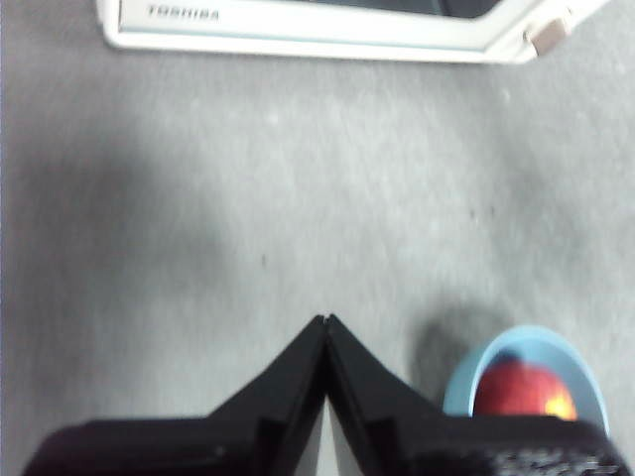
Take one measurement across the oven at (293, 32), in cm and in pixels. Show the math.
Physical span ≈ 34.3 cm
Endpoints: (103, 32), (571, 32)
Span in pixels = 571 - 103 = 468 px
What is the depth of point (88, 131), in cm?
27.3
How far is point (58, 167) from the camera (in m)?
0.261
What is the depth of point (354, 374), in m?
0.094
